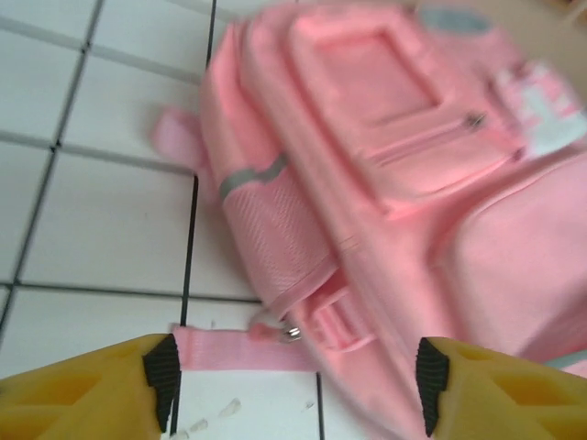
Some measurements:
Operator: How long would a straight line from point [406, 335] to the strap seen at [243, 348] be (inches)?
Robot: 4.4
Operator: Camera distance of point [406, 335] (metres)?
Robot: 0.197
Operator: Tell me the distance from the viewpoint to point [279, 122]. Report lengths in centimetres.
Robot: 22.9
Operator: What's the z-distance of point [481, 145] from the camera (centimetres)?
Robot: 23.3
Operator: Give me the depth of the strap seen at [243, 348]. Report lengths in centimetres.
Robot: 25.0
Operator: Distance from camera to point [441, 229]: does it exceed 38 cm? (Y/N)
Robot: N.
